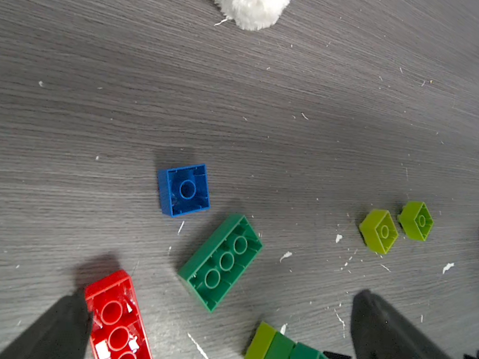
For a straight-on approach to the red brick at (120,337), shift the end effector 0.059m left and 0.104m down.
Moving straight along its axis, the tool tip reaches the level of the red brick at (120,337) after 0.059m.
